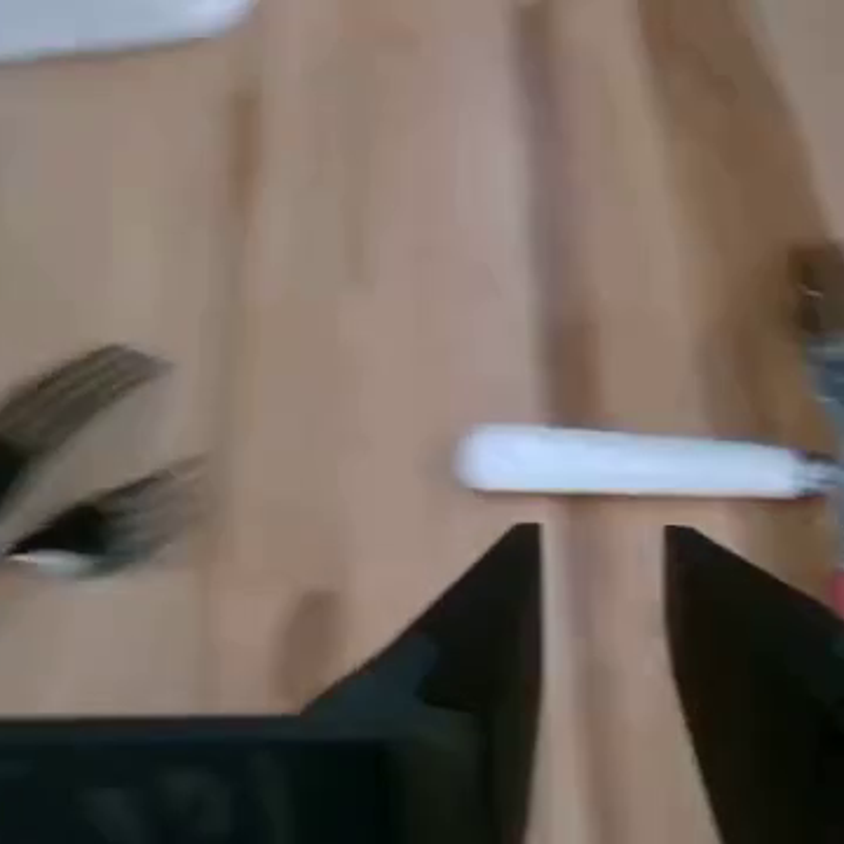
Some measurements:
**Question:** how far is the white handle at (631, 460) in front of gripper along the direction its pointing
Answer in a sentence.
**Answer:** Along where the gripper points, the separation between its tips and the white handle at (631, 460) is 0.080 m.

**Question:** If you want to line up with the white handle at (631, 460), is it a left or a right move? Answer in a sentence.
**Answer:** Relative to the gripper, the white handle at (631, 460) is on the right.

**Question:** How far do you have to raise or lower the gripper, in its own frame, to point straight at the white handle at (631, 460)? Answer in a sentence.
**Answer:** The up/down offset of the white handle at (631, 460) from the tool axis, in the gripper's frame, is 0.021 m down.

